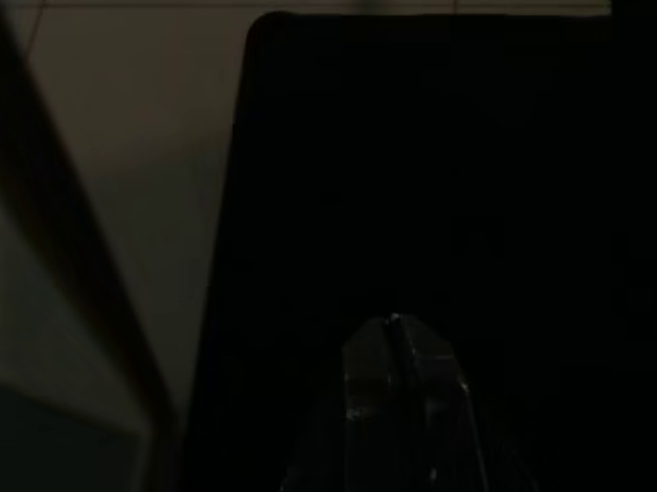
Between the point at x=151, y=377 and the point at x=36, y=145, what's closest to the camera?
A) the point at x=151, y=377
B) the point at x=36, y=145

B)

How far apart, point to point, are the point at x=36, y=145 and the point at x=82, y=273?
A) 71 mm
B) 121 mm
C) 42 mm
D) 24 mm

B)

So is the point at x=53, y=11 further from the camera than 2300 mm, would you say?
A) Yes
B) No

B)

